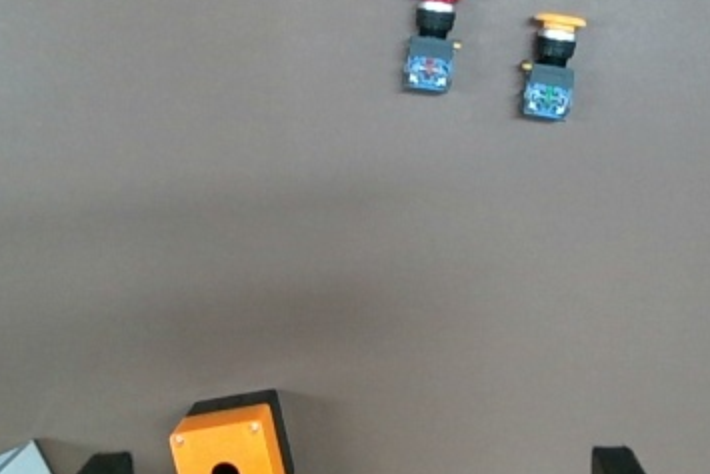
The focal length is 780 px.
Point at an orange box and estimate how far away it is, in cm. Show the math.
Pixel: (229, 459)
Endpoints: (177, 471), (284, 452)
Size in pixels = sqrt((284 - 177)^2 + (471 - 452)^2) = 109 px
True size ≈ 8.0 cm
Distance from the camera = focal length * true size / size in pixels = 780 * 8.0 / 109 = 57.2 cm
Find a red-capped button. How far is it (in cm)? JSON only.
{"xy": [435, 37], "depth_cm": 57.8}
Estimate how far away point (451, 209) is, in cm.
61.5
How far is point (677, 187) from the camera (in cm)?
60.9
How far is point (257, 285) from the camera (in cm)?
62.6
